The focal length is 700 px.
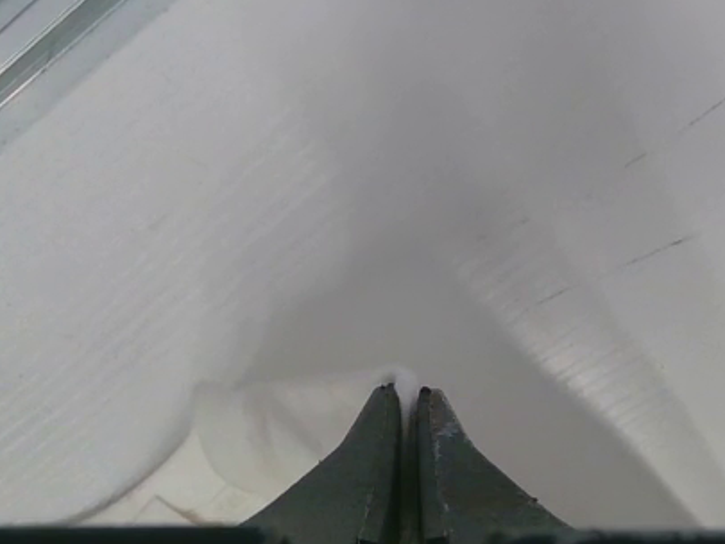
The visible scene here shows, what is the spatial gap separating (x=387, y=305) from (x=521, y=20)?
0.306ft

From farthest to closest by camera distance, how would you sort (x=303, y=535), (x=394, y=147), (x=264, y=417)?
(x=264, y=417), (x=394, y=147), (x=303, y=535)

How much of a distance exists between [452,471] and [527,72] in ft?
0.47

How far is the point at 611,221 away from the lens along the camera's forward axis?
0.670 ft

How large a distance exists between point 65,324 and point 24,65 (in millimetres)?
81

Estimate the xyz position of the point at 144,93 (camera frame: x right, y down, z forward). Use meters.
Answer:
(-0.066, -0.053, 0.213)

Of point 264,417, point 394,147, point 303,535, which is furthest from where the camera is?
point 264,417

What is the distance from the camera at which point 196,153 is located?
213 millimetres

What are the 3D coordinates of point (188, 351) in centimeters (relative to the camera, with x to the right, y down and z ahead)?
(-5.7, 2.6, 22.4)

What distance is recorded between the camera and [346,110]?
207 millimetres

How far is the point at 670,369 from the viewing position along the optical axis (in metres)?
0.21

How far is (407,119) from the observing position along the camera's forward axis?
0.673 ft

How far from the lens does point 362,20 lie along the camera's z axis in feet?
0.67

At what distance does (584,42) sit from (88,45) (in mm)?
147

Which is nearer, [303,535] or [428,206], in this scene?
[303,535]

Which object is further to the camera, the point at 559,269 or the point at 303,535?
the point at 559,269

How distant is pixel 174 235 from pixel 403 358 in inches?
3.22

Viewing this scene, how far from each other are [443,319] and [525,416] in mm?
42

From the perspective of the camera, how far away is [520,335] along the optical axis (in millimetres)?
214

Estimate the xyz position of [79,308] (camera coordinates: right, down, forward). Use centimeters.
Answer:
(-9.1, 1.2, 22.4)

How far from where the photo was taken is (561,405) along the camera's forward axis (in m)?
0.22

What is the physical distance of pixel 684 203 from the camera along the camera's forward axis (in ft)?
0.66
